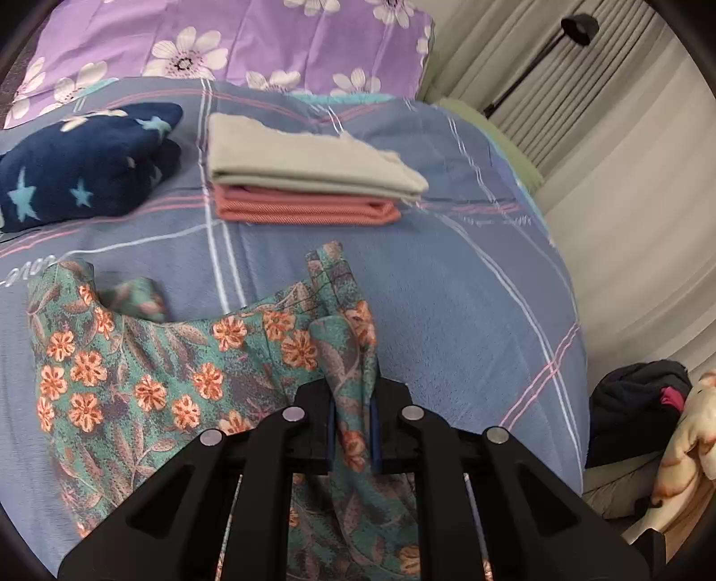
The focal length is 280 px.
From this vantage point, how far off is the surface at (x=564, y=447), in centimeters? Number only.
24.0
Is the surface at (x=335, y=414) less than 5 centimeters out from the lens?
No.
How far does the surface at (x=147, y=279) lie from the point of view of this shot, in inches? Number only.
6.0
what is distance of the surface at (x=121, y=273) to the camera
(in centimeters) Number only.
14.4
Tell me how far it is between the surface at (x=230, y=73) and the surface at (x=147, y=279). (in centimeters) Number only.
71.4
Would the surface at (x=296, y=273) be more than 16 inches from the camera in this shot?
No.
